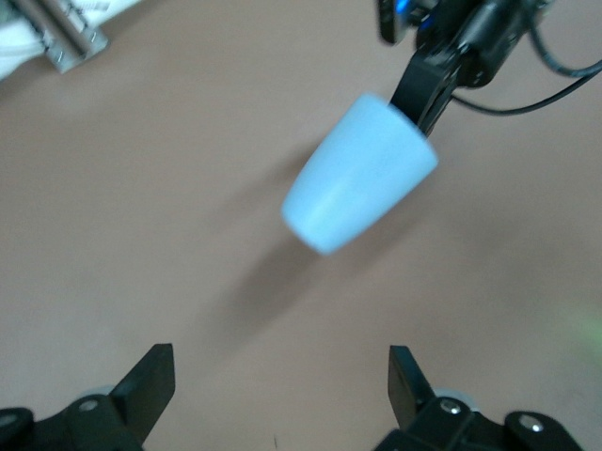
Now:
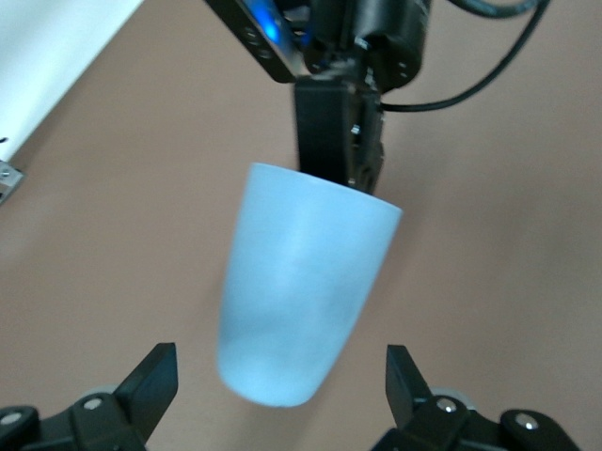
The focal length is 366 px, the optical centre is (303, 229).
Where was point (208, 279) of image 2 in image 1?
[243, 194]
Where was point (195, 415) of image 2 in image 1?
[197, 299]
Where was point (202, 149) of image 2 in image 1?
[273, 83]
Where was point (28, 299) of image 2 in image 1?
[84, 155]
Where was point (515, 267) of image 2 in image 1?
[487, 273]
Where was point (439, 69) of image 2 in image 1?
[490, 92]
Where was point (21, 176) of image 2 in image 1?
[106, 44]
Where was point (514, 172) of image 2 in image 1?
[515, 199]
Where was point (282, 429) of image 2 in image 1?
[264, 333]
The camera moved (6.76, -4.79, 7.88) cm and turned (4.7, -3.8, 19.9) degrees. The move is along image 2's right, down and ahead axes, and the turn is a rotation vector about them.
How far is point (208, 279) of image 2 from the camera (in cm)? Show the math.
Match in image 1: (243, 194)
Lens distortion: small
Corrected for the turn = (243, 194) rotated by (-4.7, 3.8, -19.9) degrees = (264, 242)
Parallax in x = 264 - 208 = 56 px
Pixels from centre = 264 - 303 = -39 px
Depth = (focal length · move right - pixels from centre · move ahead) / parallax = (366 · 6.76 - (-39) · 7.88) / 56 = (2474.16 - (-307.32)) / 56 = 2781.48 / 56 = 49.7 cm
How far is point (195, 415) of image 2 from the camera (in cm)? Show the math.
Match in image 1: (197, 299)
Lens distortion: small
Corrected for the turn = (197, 299) rotated by (-4.7, 3.8, -19.9) degrees = (256, 357)
Parallax in x = 256 - 195 = 61 px
Pixels from centre = 256 - 303 = -47 px
Depth = (focal length · move right - pixels from centre · move ahead) / parallax = (366 · 6.76 - (-47) · 7.88) / 61 = (2474.16 - (-370.36)) / 61 = 2844.52 / 61 = 46.6 cm
